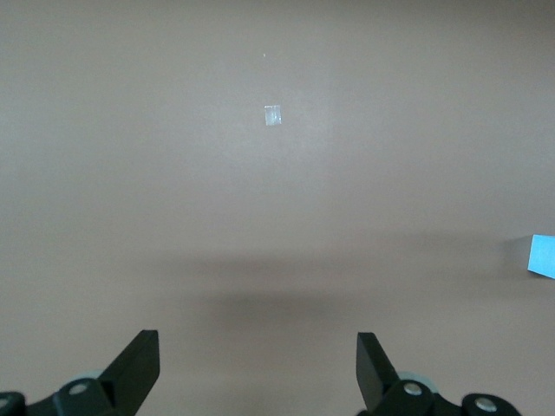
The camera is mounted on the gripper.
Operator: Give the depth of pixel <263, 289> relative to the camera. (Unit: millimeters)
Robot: Seen from the camera, pixel <263, 289> lies at a depth of 559 mm.
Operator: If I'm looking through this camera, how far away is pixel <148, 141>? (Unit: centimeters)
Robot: In camera coordinates, pixel <148, 141> has a depth of 52.8 cm.
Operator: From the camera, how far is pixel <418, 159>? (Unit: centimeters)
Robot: Relative to the camera, pixel <418, 159> sits at a depth of 53.9 cm.
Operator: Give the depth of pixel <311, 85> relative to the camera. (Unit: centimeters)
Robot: The distance from the camera to pixel <311, 85> is 52.2 cm.
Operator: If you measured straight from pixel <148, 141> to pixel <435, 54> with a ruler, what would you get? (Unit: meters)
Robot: The actual distance between pixel <148, 141> and pixel <435, 54> is close to 0.470 m.
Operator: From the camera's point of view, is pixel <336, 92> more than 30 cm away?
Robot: yes
